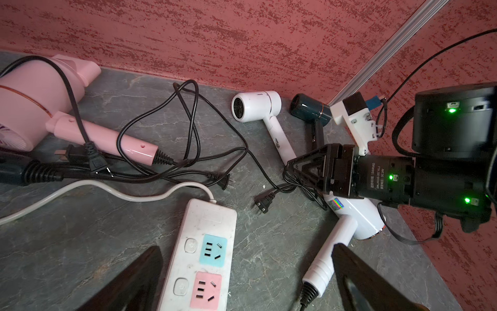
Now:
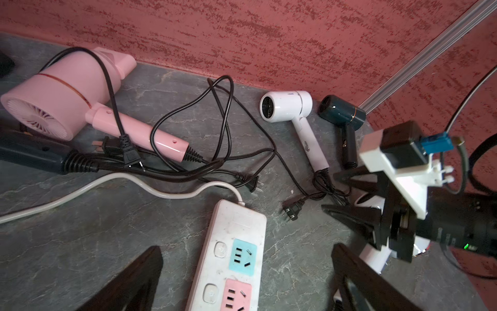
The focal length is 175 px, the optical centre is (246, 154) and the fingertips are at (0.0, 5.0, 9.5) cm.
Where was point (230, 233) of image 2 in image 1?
[201, 230]
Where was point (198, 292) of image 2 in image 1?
[168, 287]
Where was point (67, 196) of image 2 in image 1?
[30, 207]
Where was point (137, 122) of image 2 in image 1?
[102, 129]
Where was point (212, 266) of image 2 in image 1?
[182, 262]
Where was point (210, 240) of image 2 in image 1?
[180, 238]
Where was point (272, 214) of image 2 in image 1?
[244, 209]
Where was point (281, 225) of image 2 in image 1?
[253, 218]
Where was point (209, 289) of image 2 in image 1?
[179, 282]
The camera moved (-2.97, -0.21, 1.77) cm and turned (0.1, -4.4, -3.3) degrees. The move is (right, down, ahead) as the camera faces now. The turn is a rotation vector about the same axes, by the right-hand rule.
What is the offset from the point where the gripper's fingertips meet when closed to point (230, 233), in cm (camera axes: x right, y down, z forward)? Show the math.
Match in image 1: (201, 230)
Lens distortion: small
With the camera's turn undone = (201, 230) rotated by (-0.1, 4.4, 3.3) degrees = (211, 227)
Disparity in x = 211 − 230 = -19 px
Pixels from centre = 211 − 246 = -35 px
Depth = (focal length × move right − pixels from centre × move ahead) / disparity = (175 × (-2.97) − (-35) × 1.77) / (-19) = (-519.75 − (-61.95)) / (-19) = -457.8 / (-19) = 24.1 cm
Right of the camera ≈ -2.2 cm
Down from the camera ≈ 10.3 cm
From the fingertips = (right, down, depth) − fingertips = (-2.2, 10.3, 24.1) − (0.0, 5.0, 9.5) = (-2.2, 5.3, 14.6) cm
Would closing now pinch that exact spot? no
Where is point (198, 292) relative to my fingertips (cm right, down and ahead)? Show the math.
Match in image 1: (168, 287)
Lens distortion: small
With the camera's turn undone = (168, 287) rotated by (-0.1, 4.4, 3.3) degrees = (176, 279)
Disparity in x = 176 − 198 = -22 px
Pixels from centre = 176 − 246 = -70 px
Depth = (focal length × move right − pixels from centre × move ahead) / disparity = (175 × (-2.97) − (-70) × 1.77) / (-22) = (-519.75 − (-123.9)) / (-22) = -395.85 / (-22) = 18.0 cm
Right of the camera ≈ -5.0 cm
Down from the camera ≈ 13.4 cm
From the fingertips = (right, down, depth) − fingertips = (-5.0, 13.4, 18.0) − (0.0, 5.0, 9.5) = (-5.0, 8.4, 8.5) cm
Would closing now pinch that exact spot? no
